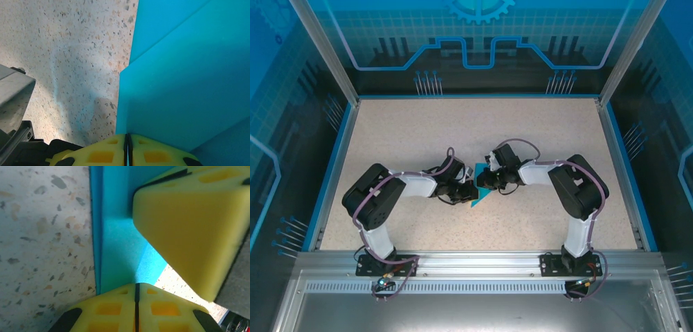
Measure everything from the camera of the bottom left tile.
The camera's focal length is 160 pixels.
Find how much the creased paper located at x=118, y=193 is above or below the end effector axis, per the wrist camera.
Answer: Up 56 millimeters
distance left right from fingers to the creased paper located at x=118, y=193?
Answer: Left 8 millimeters
